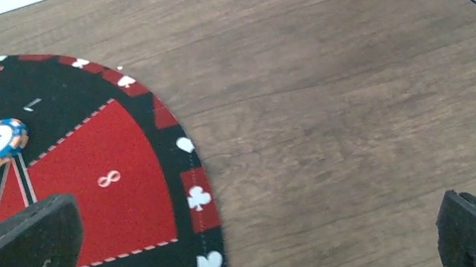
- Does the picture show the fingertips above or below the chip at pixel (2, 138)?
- Below
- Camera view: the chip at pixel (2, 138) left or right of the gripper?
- Left
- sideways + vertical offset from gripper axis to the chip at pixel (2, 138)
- Left: 18.6 centimeters, down: 8.8 centimeters
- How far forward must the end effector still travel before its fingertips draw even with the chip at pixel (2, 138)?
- 16.2 centimeters
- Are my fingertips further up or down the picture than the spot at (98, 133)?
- Down
